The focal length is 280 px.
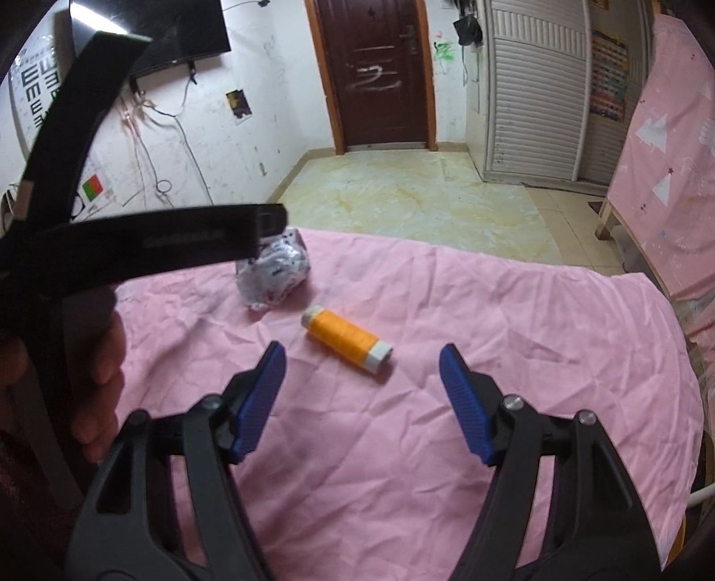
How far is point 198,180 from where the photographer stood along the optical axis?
1.097 meters

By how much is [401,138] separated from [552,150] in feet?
4.238

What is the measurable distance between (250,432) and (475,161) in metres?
2.192

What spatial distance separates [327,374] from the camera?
0.151 metres

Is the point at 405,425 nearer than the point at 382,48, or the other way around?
the point at 405,425

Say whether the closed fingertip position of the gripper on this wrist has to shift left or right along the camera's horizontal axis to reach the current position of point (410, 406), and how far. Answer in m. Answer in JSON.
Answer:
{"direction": "right", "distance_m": 0.024}

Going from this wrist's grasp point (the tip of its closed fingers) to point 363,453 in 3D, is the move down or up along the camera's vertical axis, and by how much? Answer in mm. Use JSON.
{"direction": "down", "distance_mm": 48}

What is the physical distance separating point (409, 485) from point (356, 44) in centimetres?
248.2

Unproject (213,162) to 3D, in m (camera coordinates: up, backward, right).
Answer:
(0.622, -1.184, -0.773)

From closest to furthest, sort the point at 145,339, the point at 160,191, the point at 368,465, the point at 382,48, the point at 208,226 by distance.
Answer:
the point at 208,226
the point at 368,465
the point at 145,339
the point at 160,191
the point at 382,48

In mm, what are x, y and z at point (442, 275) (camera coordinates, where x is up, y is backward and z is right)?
(5, -186, 56)

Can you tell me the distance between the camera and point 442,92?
5.805ft

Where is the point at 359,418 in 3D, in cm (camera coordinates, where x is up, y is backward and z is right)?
(-7.1, -13.1, -0.1)

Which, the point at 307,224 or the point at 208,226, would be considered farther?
the point at 307,224

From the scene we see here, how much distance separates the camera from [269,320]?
0.183 meters

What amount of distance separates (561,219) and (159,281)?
6.103ft

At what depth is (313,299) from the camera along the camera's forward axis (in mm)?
190

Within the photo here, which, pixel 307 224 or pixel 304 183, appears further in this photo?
pixel 304 183

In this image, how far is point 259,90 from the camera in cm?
148.1

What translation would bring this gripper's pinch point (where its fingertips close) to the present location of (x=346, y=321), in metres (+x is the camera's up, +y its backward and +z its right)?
(0.013, -0.033, -0.010)

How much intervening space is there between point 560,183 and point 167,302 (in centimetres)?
220.9

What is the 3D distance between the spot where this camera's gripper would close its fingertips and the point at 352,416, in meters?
0.034

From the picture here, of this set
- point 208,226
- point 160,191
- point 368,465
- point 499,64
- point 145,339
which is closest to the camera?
point 208,226

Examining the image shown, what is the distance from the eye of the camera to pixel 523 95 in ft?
3.852

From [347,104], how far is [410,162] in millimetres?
756

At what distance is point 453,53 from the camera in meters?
1.475

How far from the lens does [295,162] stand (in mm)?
2137
